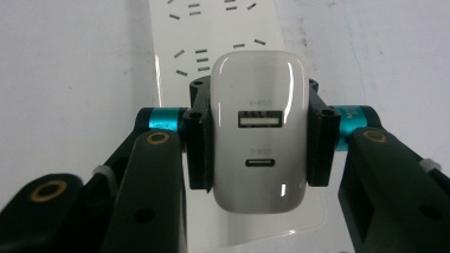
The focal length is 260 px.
**Question:** With view-space z negative in front of the camera, would the power strip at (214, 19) or the glossy white plug adapter have a z of greater magnitude? Answer the power strip or the glossy white plug adapter.
**Answer:** the power strip

**Question:** A list sorted from nearest to farthest from the camera puts the glossy white plug adapter before the power strip. Is that order correct or wrong?
**Answer:** correct

**Question:** Rotating the picture 90 degrees counterclockwise, which would sit farther left, the power strip or the glossy white plug adapter?
**Answer:** the power strip

